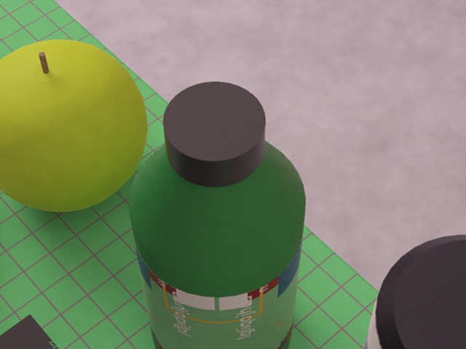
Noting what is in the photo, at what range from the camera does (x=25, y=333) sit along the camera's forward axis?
33.7cm

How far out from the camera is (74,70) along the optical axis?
35.6 centimetres

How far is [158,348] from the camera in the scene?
13.67 inches

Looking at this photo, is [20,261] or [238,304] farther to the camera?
[20,261]

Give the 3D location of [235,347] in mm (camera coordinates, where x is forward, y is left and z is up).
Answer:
(315, -1, -62)

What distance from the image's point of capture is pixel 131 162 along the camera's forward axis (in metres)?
0.372

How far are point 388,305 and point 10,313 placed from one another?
19.9 cm

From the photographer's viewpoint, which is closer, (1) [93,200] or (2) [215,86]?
(2) [215,86]

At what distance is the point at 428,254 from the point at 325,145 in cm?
98.1

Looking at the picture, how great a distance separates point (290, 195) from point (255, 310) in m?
0.044

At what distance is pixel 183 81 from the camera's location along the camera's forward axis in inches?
50.21

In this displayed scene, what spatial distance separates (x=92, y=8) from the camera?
136.6 centimetres

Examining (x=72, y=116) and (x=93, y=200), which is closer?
(x=72, y=116)

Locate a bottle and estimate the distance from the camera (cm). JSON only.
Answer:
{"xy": [218, 225], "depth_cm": 26.4}

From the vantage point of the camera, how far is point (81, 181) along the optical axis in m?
0.357

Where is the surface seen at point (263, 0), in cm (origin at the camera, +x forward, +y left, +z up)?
(137.4, -4.9, 27.4)

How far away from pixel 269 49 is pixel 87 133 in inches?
38.76

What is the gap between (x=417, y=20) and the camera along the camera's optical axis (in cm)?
134.6
